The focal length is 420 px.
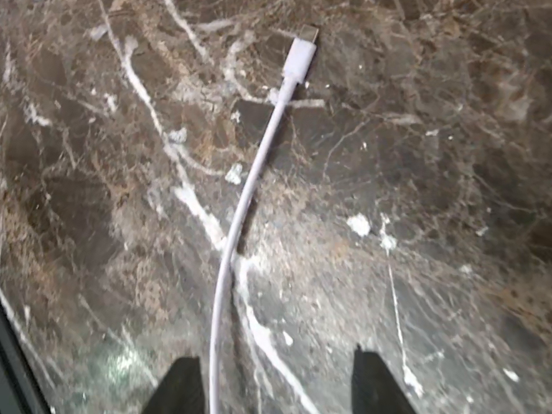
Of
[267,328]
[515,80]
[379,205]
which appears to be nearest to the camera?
[515,80]

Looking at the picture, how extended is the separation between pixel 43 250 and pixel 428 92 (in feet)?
0.803

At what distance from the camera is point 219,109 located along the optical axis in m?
0.200

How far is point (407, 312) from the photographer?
166 millimetres

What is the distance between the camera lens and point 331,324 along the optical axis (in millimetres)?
182

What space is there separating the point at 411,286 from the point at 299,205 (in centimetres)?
5.3

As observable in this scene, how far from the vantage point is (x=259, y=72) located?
0.188m

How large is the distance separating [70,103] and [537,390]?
26.4cm

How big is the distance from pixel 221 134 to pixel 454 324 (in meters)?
0.123

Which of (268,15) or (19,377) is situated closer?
(268,15)

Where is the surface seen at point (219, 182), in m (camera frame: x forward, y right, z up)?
(0.203, -0.027, 0.012)

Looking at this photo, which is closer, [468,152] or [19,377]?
[468,152]

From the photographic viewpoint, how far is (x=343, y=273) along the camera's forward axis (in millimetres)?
177

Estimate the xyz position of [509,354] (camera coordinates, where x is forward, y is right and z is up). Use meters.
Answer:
(0.151, 0.080, -0.046)

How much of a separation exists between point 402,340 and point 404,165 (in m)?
0.062

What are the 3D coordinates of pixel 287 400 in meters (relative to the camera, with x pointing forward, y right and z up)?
(0.195, 0.005, -0.076)

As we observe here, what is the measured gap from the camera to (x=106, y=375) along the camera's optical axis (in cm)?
25.0

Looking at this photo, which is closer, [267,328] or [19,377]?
[267,328]

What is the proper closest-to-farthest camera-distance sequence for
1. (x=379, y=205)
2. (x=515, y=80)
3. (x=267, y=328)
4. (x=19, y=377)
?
(x=515, y=80)
(x=379, y=205)
(x=267, y=328)
(x=19, y=377)

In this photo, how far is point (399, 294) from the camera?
167 mm

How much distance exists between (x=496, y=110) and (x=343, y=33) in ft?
0.215

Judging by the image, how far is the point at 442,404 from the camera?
0.164 metres

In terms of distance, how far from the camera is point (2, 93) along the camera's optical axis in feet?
0.937
